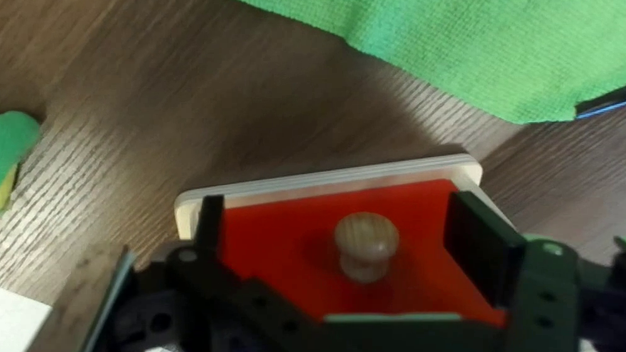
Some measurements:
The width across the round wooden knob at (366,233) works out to 0.02m.
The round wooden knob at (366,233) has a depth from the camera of 0.16m.
